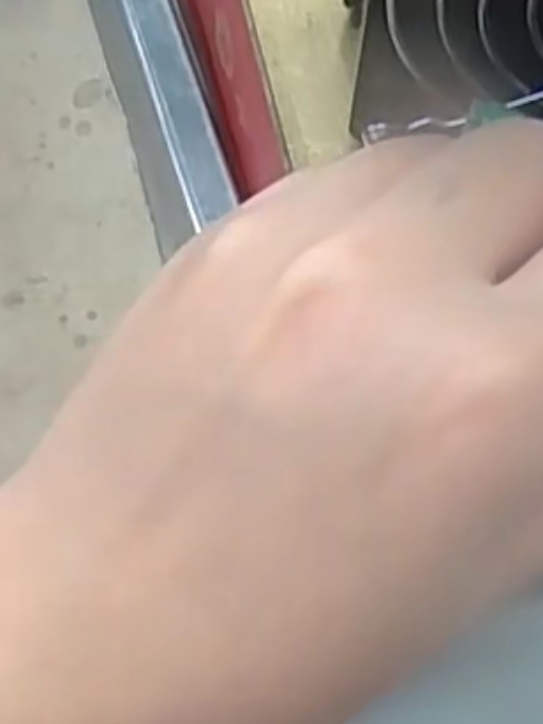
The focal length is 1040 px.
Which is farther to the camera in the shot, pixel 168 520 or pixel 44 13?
pixel 44 13

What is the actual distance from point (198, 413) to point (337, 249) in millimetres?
28

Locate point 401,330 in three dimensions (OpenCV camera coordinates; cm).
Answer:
(1.6, -0.4, 12.3)

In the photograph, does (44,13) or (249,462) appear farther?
(44,13)

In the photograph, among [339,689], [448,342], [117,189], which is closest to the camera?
[448,342]

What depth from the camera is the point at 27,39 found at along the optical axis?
0.905 feet

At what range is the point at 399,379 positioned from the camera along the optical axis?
0.404 feet

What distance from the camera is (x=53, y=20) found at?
277mm

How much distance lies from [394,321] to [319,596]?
0.038 meters

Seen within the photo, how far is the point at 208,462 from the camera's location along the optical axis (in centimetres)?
13.4

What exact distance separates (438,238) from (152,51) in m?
0.145

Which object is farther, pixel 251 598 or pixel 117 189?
pixel 117 189

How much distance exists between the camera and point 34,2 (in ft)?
0.913

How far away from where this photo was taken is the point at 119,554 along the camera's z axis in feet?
0.462

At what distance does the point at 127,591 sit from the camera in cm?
14.0

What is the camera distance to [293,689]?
14.5 centimetres

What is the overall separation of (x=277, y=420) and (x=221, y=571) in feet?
0.072

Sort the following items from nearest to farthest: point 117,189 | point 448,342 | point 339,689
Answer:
point 448,342, point 339,689, point 117,189

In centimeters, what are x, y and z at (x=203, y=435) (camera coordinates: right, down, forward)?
(-0.9, 1.0, 13.4)

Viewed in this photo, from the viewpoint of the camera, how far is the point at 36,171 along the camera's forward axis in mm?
266

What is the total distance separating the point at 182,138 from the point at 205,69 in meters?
0.017

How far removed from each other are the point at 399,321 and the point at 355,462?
18mm

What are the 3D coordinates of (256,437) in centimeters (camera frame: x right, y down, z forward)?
(-0.2, 1.0, 13.1)
